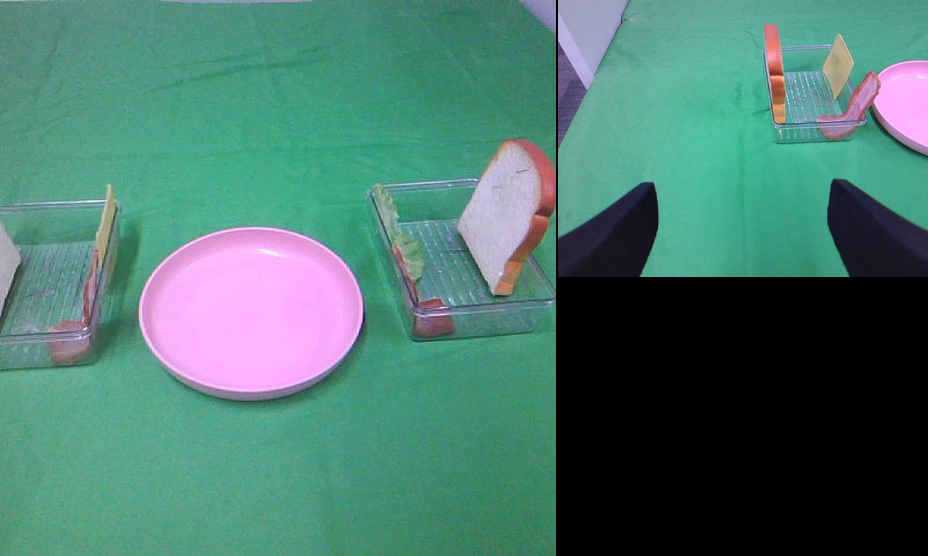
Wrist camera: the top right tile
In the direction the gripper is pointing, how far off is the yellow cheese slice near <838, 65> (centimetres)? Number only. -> 38.4
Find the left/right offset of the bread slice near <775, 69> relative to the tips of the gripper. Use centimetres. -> 5.0 right
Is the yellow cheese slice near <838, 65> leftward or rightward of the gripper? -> right
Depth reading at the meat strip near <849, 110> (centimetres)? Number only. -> 44.2
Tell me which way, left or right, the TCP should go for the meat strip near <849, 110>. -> right
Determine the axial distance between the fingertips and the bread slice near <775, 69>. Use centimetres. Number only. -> 29.0
